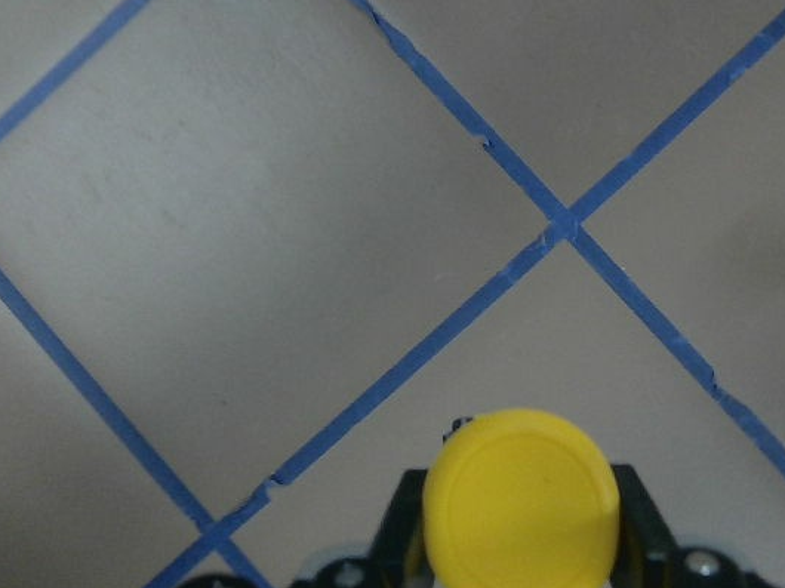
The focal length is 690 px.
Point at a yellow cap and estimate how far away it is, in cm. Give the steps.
Location: (522, 490)
Endpoints: (424, 512), (618, 512)
Size in pixels = 618 - 424 = 194 px
Physical size ≈ 3.9 cm
Depth = focal length * physical size / size in pixels = 690 * 3.9 / 194 = 13.9 cm
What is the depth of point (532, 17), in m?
0.35
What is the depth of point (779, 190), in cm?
34.5
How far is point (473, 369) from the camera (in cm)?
35.1
